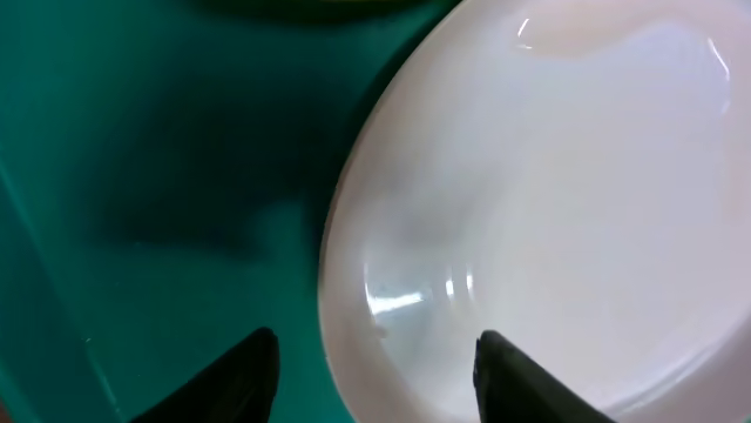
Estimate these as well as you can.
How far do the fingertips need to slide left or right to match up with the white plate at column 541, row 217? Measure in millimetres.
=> For the white plate at column 541, row 217: 57 mm right.
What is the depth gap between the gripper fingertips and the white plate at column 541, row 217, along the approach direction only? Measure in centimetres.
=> Looks like 4.5 cm.
